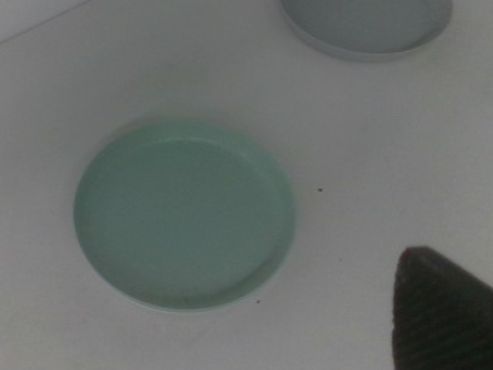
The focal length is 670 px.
Relative to the camera, the green bowl at <184, 210> sits at a depth of 59 cm.
The breadth of the green bowl at <184, 210> is about 19 cm.
